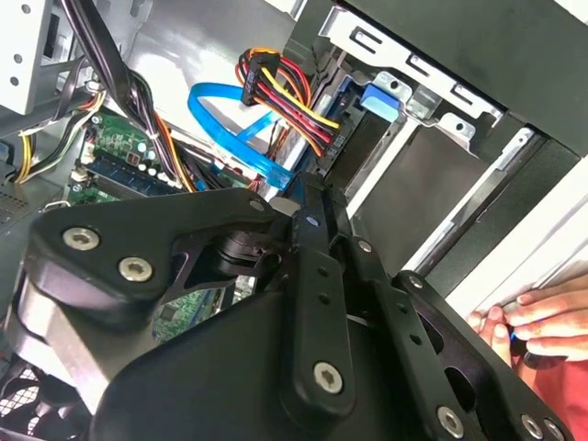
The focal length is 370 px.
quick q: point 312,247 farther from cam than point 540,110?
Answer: no
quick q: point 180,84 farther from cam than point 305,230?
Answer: yes
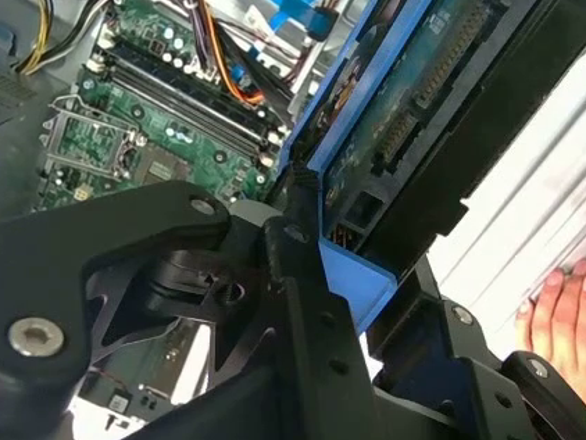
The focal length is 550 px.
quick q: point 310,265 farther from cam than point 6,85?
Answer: no
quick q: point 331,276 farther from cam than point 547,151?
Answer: no
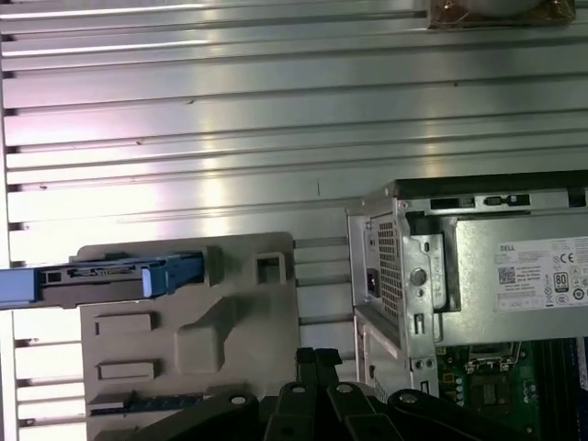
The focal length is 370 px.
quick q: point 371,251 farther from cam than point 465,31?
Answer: no
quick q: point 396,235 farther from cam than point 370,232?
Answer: no
